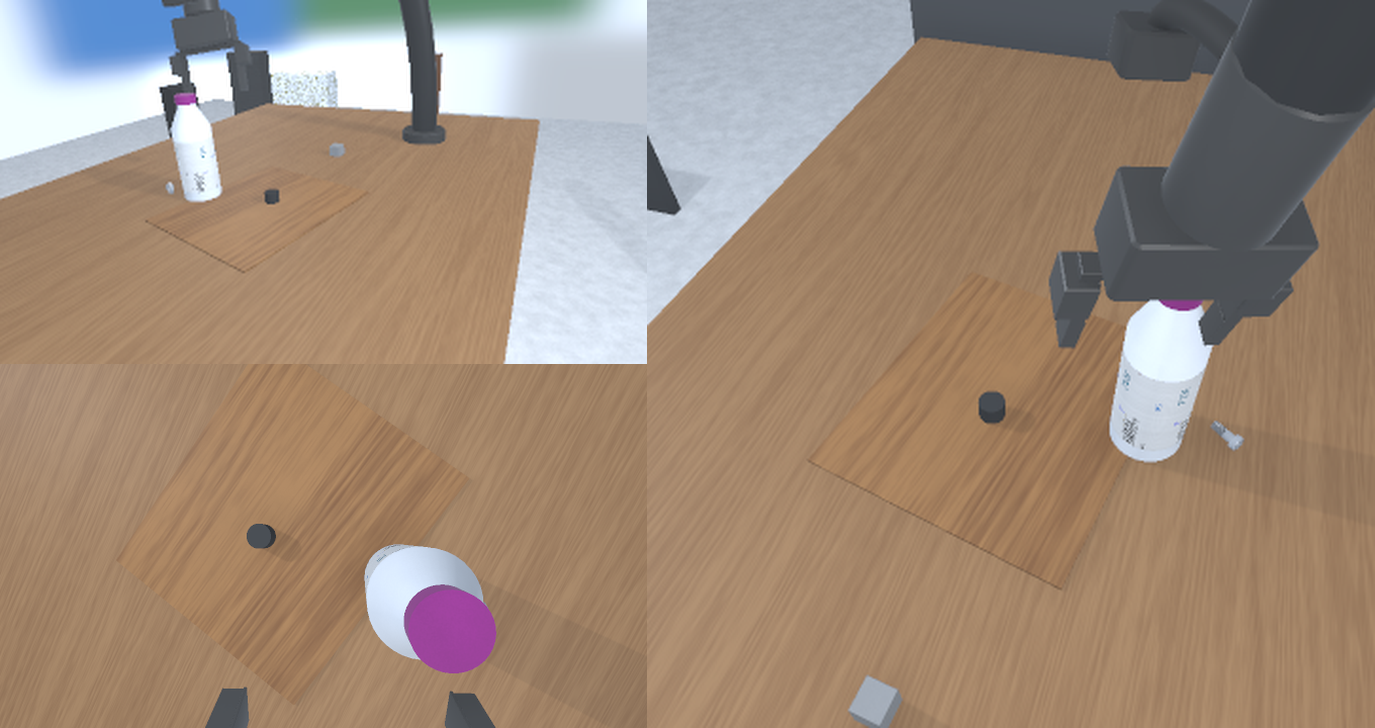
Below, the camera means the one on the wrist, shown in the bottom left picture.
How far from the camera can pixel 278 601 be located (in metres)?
0.284

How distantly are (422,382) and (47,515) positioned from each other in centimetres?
38.1

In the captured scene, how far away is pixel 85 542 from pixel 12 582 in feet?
0.308

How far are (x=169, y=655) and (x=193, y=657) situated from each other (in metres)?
0.025

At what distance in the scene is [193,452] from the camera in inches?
11.47

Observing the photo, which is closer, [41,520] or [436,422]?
[436,422]

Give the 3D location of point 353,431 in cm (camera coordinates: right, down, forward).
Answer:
(2.6, -10.0, 27.4)

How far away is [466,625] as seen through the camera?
111 millimetres

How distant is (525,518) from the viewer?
0.854ft

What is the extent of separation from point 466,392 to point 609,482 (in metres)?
0.136

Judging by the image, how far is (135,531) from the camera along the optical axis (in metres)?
0.302

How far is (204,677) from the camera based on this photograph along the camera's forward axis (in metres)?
0.297

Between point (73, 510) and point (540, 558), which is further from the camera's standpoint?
point (73, 510)

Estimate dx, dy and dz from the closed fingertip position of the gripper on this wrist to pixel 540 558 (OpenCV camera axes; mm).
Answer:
(170, -54, 134)

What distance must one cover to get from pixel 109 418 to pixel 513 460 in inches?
14.70

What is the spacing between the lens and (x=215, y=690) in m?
0.296

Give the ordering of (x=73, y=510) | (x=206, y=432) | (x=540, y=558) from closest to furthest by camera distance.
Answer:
(x=540, y=558) < (x=206, y=432) < (x=73, y=510)

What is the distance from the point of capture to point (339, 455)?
275mm

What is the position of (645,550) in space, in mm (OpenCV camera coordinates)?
(257, 4, 250)

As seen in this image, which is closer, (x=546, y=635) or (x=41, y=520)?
(x=546, y=635)

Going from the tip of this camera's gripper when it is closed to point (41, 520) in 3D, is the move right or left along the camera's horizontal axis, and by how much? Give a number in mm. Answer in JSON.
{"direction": "left", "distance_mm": 294}

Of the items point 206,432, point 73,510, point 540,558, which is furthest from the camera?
point 73,510

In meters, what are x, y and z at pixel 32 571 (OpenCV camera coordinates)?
(-0.294, 0.025, 0.316)

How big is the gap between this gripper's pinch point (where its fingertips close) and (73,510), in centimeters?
33.2

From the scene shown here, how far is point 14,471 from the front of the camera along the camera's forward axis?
0.317 meters

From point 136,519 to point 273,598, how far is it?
155 millimetres
